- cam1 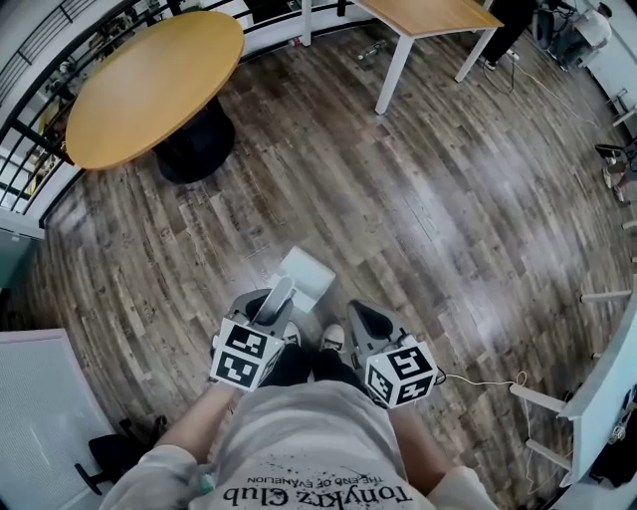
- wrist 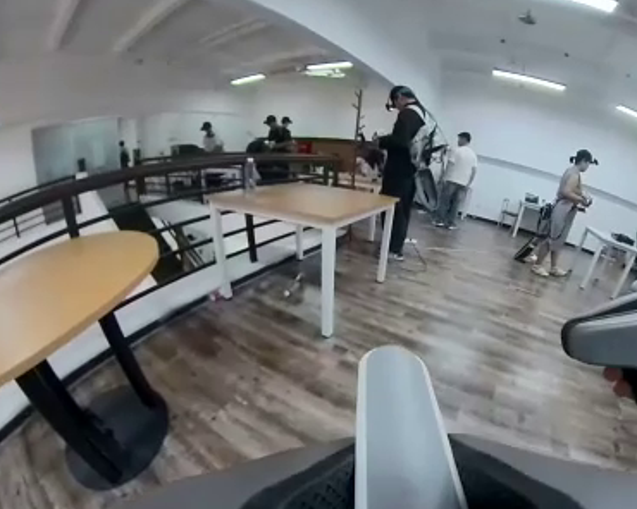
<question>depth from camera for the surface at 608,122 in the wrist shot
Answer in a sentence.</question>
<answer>It's about 3.13 metres away.</answer>
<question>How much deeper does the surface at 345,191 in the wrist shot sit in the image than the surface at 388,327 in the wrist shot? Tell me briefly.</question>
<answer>Around 0.45 metres deeper.</answer>
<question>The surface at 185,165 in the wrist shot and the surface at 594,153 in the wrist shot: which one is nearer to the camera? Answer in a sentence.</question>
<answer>The closer one is the surface at 185,165 in the wrist shot.</answer>
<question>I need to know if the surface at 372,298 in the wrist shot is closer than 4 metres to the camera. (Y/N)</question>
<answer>Y</answer>
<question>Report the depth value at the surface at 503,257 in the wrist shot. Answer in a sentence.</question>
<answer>The surface at 503,257 in the wrist shot sits about 3.14 metres away.</answer>
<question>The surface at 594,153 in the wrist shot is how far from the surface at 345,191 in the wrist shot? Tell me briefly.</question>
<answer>Around 5.80 metres, point to point.</answer>
